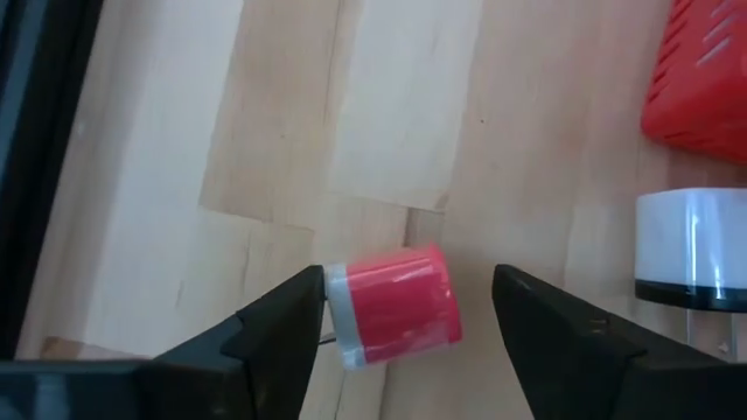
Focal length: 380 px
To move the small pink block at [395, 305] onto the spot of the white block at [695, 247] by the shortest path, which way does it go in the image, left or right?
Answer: right
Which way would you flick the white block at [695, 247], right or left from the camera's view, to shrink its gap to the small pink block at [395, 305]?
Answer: left
